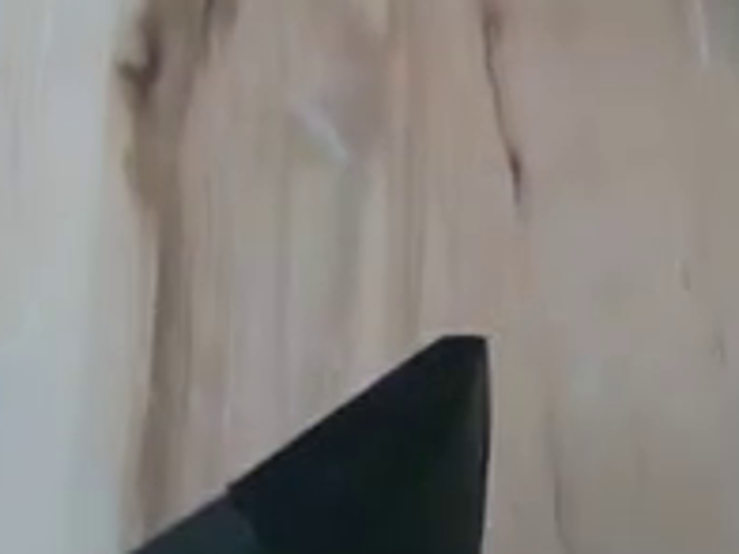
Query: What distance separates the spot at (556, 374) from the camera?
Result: Roughly 13.3 cm.
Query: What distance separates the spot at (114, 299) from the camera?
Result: Roughly 15.7 cm.
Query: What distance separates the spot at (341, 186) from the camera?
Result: Roughly 14.8 cm.
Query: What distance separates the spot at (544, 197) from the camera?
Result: Roughly 13.7 cm.
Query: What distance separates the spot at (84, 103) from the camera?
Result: Roughly 16.5 cm.
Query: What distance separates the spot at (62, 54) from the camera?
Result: Roughly 16.8 cm.
